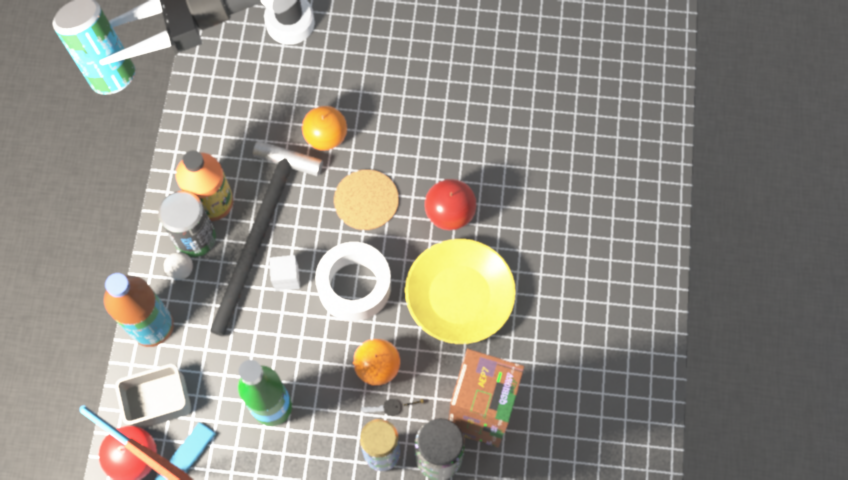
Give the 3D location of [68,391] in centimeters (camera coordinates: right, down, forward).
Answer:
(-78.2, 33.3, 243.6)

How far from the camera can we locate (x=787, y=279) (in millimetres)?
2530

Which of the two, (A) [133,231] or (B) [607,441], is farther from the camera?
(A) [133,231]

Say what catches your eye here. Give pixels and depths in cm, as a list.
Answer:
- coaster [366,199]: 177.9 cm
- can [380,444]: 151.5 cm

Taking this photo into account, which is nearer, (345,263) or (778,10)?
(345,263)

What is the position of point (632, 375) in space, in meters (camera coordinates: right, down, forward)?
(0.317, 0.206, 1.686)

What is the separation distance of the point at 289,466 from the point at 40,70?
150.3 cm

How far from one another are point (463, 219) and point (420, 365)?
0.768 ft

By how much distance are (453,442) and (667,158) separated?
0.622 meters

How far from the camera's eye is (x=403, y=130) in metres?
1.826

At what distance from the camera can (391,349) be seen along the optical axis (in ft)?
5.390

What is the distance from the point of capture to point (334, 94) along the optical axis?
1848 millimetres

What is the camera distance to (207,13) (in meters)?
1.493

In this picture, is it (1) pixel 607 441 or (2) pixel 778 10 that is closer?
(1) pixel 607 441

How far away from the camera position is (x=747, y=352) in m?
2.471

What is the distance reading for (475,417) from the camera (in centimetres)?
149.6

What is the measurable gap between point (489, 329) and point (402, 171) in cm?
30.3

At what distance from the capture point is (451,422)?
151.7 centimetres
